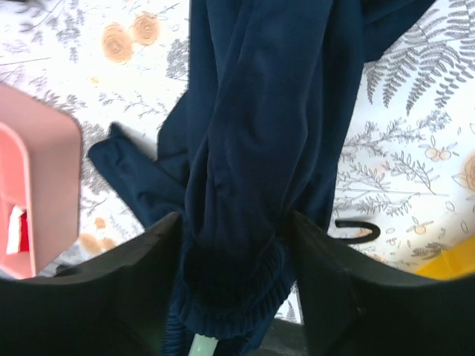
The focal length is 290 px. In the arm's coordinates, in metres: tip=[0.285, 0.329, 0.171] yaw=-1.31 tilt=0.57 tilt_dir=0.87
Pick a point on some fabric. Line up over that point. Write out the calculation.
Fabric: at (253, 136)
Where the gripper would land: (235, 218)
Gap right in the picture ≈ 0.006 m
Gap up in the picture ≈ 0.042 m
Picture right, in the arm's axes = (cos(yaw), sin(yaw)) = (cos(-1.31), sin(-1.31)) = (0.258, -0.966)
Picture up, in the arm's axes = (-sin(yaw), cos(yaw)) = (0.966, 0.258)
Move = gap right · picture right + gap up · picture up = 0.006 · (0.258, -0.966) + 0.042 · (0.966, 0.258) = (0.042, 0.005) m
Goal = tip + move = (0.285, 0.329) + (0.042, 0.005) = (0.327, 0.334) m
Length of the move = √(0.042² + 0.005²) = 0.042 m
Lined up before the move (within 0.02 m)? 0.042 ≥ 0.02, so no
